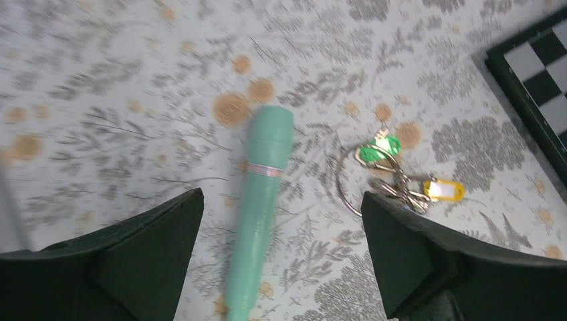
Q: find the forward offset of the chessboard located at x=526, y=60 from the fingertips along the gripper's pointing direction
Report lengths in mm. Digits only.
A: 221
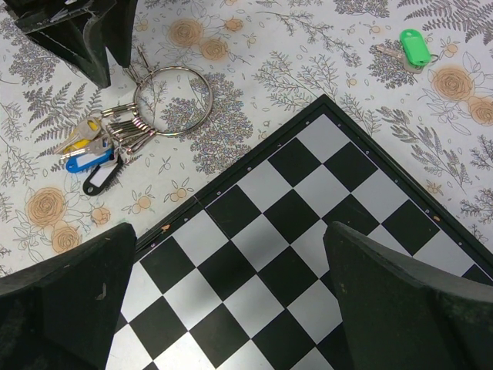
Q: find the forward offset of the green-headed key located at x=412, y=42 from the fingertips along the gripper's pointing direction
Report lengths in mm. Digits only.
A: 260
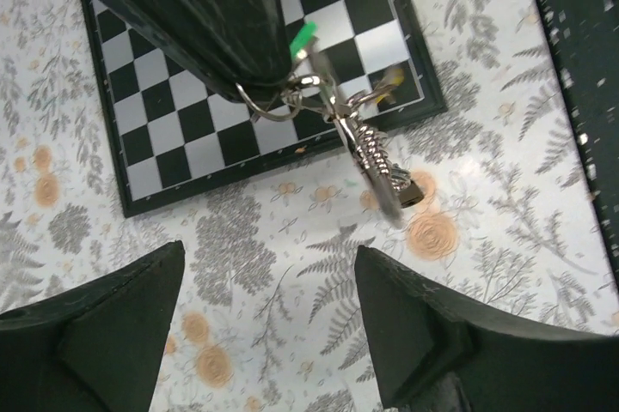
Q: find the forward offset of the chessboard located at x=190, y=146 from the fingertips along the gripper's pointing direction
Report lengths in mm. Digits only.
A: 195
